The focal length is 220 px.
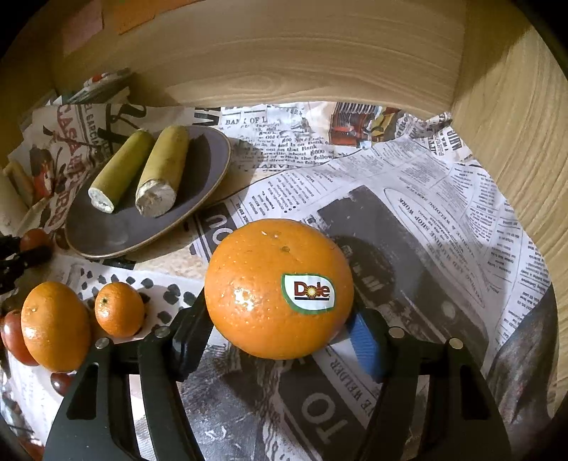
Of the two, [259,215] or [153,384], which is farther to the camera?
[259,215]

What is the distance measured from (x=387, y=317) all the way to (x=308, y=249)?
6.9cm

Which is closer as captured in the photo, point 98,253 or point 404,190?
point 98,253

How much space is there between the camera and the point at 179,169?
0.537 ft

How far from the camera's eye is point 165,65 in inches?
9.00

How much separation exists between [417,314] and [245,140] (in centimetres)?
25.5

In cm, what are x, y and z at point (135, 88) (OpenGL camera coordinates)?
(-24.6, 25.3, -25.3)

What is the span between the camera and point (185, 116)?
0.281 metres

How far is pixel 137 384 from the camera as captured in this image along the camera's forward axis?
0.276 ft

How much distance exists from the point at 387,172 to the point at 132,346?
0.244 metres

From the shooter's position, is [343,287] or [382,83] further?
[382,83]

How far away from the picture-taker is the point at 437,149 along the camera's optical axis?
228mm

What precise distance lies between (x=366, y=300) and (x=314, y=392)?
0.061 m

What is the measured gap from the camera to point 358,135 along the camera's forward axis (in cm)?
24.9

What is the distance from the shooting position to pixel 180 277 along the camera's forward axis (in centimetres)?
13.1

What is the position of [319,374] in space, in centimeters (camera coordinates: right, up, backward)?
(2.1, -6.9, -9.1)

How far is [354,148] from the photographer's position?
0.755 ft

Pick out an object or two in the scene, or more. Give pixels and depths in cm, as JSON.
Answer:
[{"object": "stickered orange", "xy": [278, 288], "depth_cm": 7.6}, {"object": "newspaper", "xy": [425, 198], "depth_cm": 17.0}]
